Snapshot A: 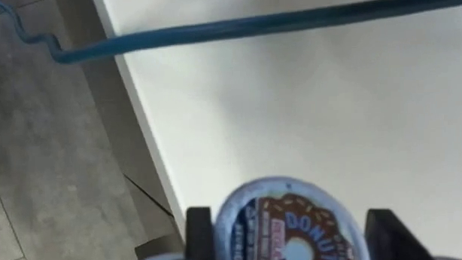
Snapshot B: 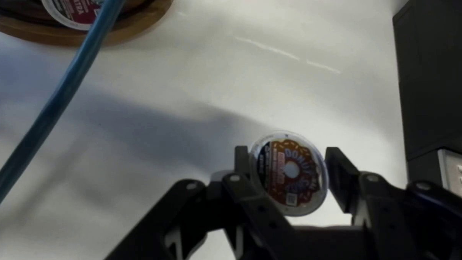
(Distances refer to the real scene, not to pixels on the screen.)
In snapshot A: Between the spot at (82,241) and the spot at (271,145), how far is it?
0.879 meters
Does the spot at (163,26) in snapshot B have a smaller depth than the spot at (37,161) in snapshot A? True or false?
True
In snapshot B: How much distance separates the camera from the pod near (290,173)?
0.159 meters
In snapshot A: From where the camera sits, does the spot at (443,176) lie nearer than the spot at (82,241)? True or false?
True
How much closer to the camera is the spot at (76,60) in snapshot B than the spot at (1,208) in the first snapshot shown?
0.906 meters
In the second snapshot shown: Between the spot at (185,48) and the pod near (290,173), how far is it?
0.169 meters
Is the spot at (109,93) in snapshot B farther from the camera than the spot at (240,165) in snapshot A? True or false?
False
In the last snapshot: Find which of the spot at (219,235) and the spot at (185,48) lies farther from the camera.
The spot at (185,48)
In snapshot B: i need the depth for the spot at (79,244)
0.180 meters
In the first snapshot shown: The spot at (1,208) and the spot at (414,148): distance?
0.923 meters
